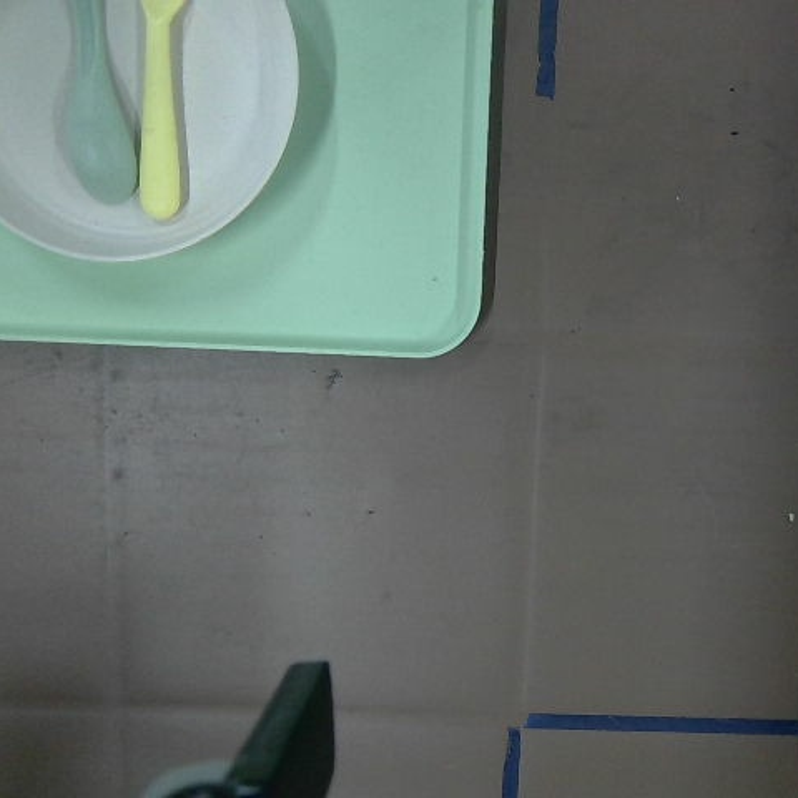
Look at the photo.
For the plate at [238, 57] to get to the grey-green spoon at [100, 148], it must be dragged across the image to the left.
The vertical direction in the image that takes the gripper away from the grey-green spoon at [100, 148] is down.
